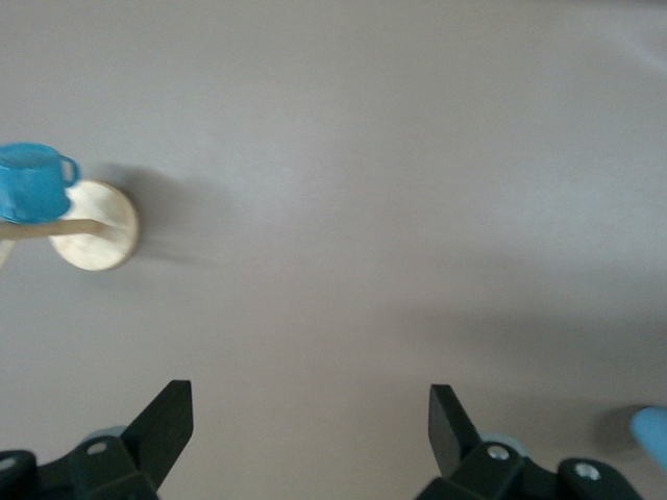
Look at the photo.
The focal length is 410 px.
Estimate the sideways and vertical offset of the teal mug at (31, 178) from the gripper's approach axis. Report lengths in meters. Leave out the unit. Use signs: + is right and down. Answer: -0.315, -0.120
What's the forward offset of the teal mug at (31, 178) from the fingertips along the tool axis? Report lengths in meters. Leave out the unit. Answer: 0.273
